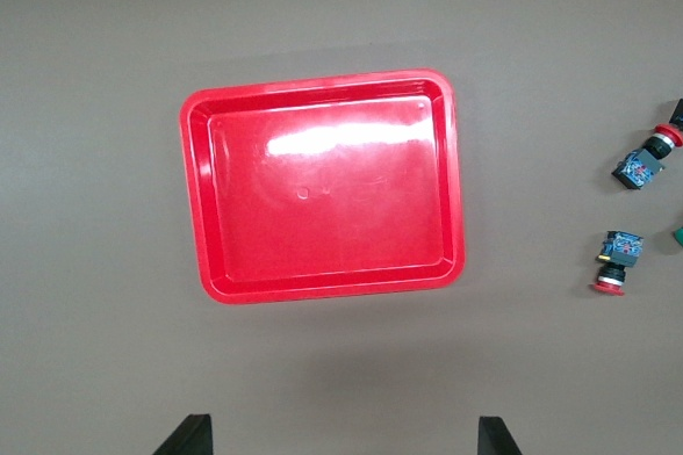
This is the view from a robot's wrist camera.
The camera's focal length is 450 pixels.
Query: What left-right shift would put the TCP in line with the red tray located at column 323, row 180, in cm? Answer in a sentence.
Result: To line the gripper up with the red tray located at column 323, row 180, it needs to move 6 centimetres to the left.
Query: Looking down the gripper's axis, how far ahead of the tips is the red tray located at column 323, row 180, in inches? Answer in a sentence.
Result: The red tray located at column 323, row 180 lies ahead of the gripper tips, along the gripper axis, by 16 inches.
